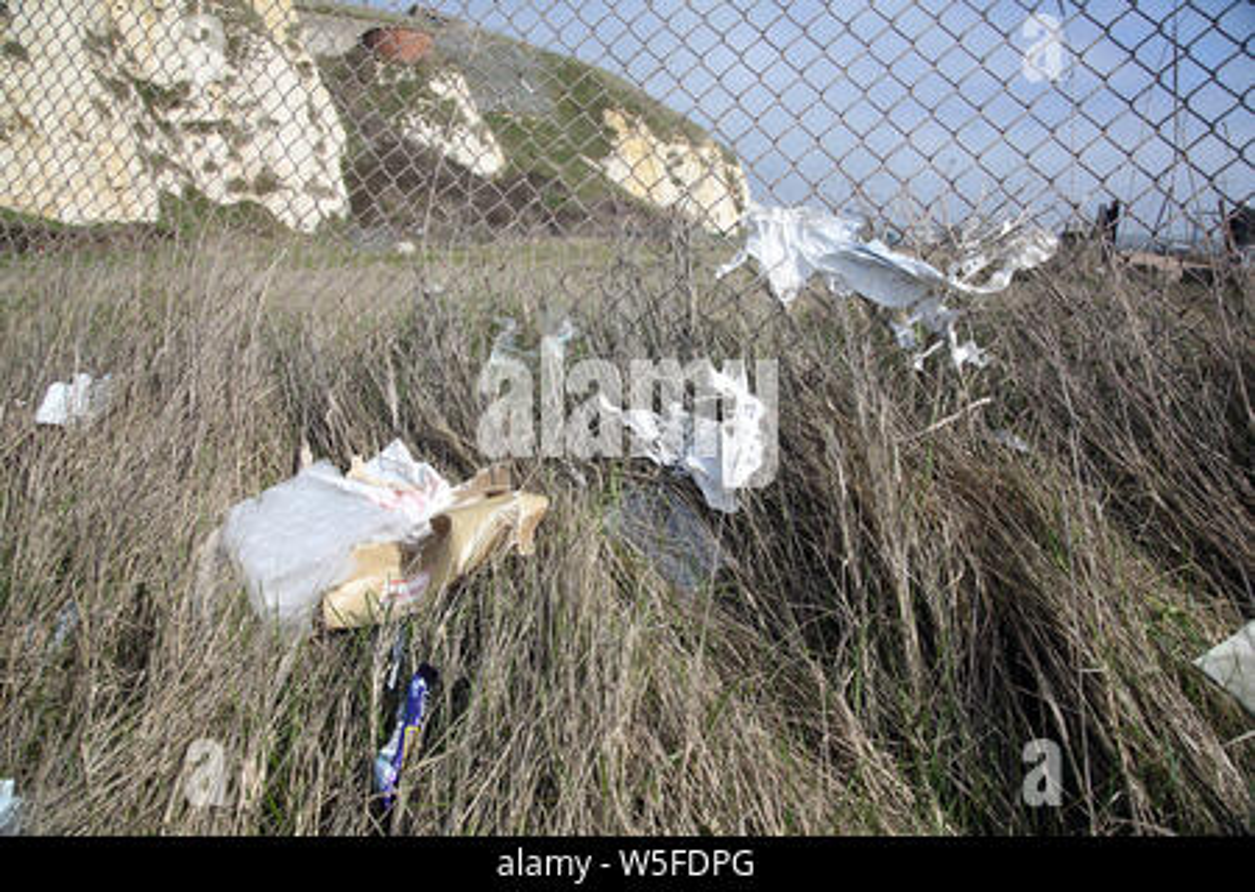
**Question:** Can you tell me whether the torn white plastic at pixel <882, 268> or the spot at pixel <684, 617> is closer to the camera?
**Answer:** the spot at pixel <684, 617>

**Question:** distance camera the brown cardboard piece
**Answer:** ~1224 mm

**Question:** What is the true 3D distance from the spot at pixel <910, 500> to the torn white plastic at pixel <882, 268>?
**Answer:** ~396 mm

**Question:** Distance of the spot at pixel <910, 500> from the lens?
**Answer:** ~1144 mm

**Question:** How far away does the spot at pixel <15, 740> sit from the point where this was shot?
**Answer:** ~1010 mm

**Question:** distance from camera to the spot at pixel <785, 380>?
**Answer:** ~1359 mm

**Question:** How long would a straight line from the spot at pixel <15, 740> to the spot at pixel <785, 380> be?
**Answer:** ~1002 mm

